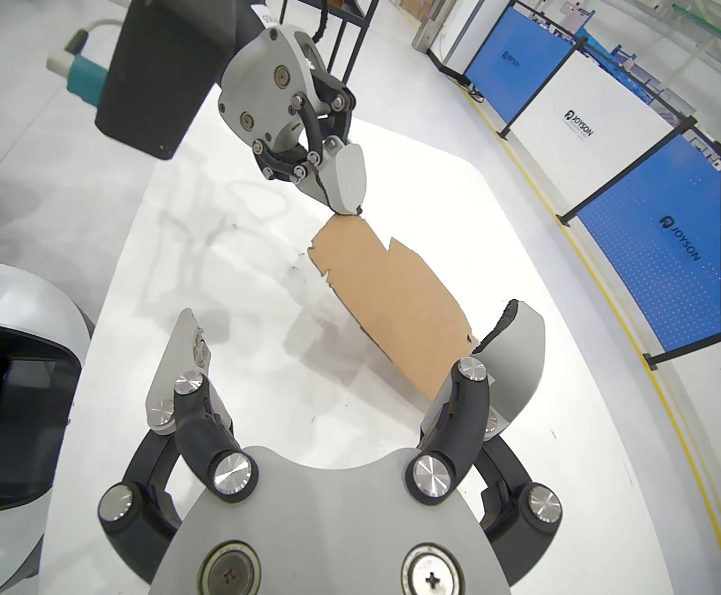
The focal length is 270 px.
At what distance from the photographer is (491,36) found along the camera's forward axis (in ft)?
10.19

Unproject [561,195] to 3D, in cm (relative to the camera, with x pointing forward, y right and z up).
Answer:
(255.2, 228.1, 103.2)

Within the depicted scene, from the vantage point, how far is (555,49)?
2459 mm

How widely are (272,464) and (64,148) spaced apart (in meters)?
1.58

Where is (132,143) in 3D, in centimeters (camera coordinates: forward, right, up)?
(11.6, -9.0, 6.8)

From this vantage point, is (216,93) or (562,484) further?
(216,93)

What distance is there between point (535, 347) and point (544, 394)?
32.2cm

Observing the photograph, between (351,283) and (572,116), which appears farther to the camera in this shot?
(572,116)

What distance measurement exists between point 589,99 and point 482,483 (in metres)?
3.66

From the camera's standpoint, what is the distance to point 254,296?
0.25 m

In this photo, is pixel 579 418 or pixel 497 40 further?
pixel 497 40

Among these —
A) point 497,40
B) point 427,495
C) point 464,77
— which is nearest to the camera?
point 427,495

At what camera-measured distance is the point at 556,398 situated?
328 mm

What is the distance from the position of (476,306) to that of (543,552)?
331mm

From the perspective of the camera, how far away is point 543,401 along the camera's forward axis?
31.8 cm

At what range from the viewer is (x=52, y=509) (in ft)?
0.47

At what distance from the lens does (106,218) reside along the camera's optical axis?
946 millimetres

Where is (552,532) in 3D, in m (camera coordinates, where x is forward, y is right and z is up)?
(0.058, 0.051, -0.055)

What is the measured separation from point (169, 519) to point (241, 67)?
0.722 ft

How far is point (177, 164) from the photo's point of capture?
295mm

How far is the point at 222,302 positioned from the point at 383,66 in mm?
3620

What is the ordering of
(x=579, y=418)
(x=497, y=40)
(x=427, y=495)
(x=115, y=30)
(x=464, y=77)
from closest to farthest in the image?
(x=427, y=495), (x=579, y=418), (x=115, y=30), (x=497, y=40), (x=464, y=77)

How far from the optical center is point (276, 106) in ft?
0.56
